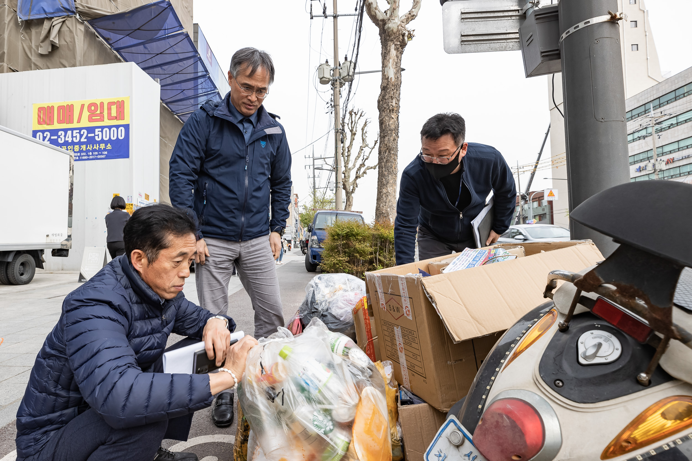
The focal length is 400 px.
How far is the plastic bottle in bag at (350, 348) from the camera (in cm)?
164.6
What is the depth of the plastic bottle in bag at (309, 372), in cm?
143.2
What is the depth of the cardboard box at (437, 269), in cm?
237.3
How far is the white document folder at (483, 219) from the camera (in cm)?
300.0
